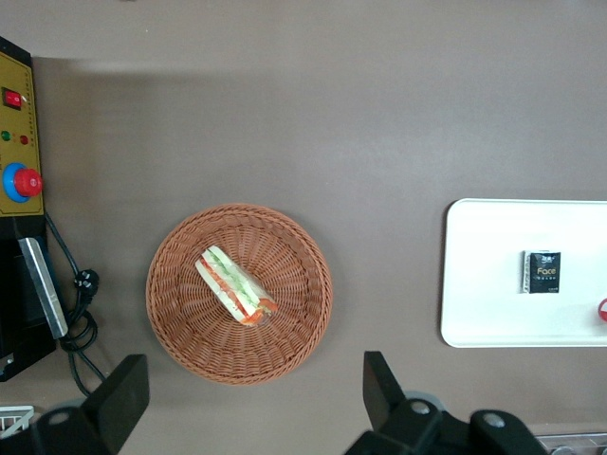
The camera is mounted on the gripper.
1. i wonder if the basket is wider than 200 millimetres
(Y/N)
Y
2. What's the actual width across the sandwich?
About 55 millimetres across.
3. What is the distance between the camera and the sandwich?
Looks like 545 millimetres.
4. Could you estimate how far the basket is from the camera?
About 637 millimetres from the camera.
